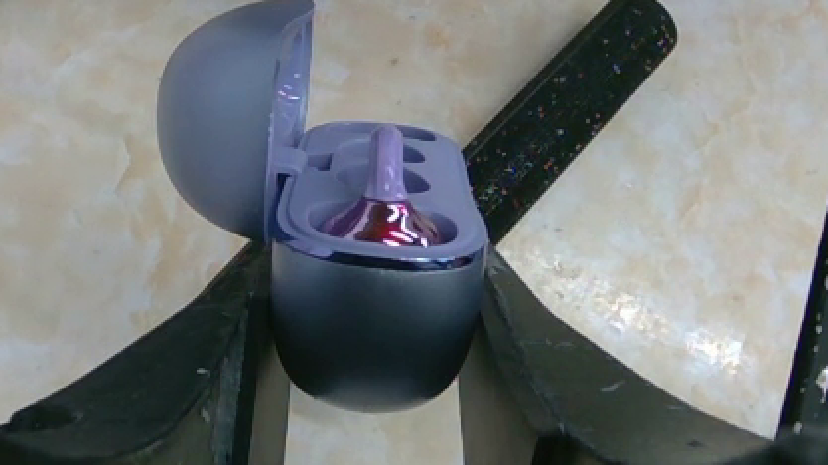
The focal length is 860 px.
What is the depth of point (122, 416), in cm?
7.3
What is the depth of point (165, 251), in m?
0.370
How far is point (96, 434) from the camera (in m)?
0.068
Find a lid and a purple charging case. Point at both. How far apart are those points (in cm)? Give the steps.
Lid: pixel (237, 70), depth ≈ 10.3 cm
Purple charging case: pixel (372, 301), depth ≈ 9.9 cm
Offset in the image plane ≈ 3.1 cm
Depth offset = 10.3 − 9.9 = 0.4 cm
Distance = √(offset in the image plane² + depth offset²) = √(3.1² + 0.4²) = 3.1 cm
